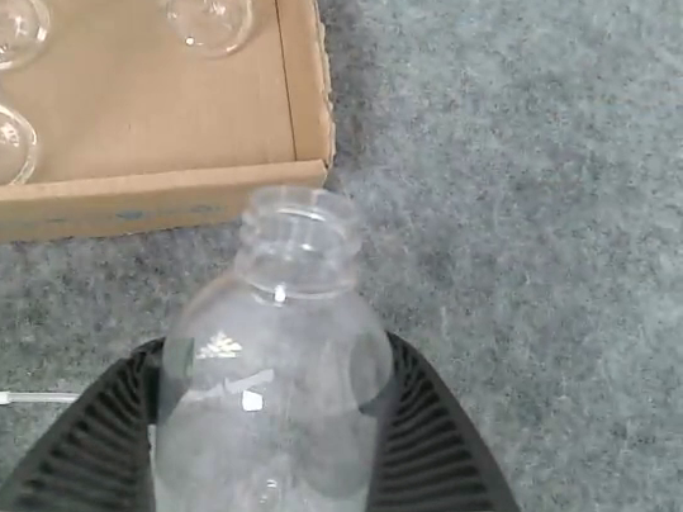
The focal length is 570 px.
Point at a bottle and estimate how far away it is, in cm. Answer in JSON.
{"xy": [275, 382], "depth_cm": 10.6}
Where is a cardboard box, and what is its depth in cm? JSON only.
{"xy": [160, 136], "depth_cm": 21.4}
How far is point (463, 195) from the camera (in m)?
0.22
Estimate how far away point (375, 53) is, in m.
0.23
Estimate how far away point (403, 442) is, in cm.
9.8
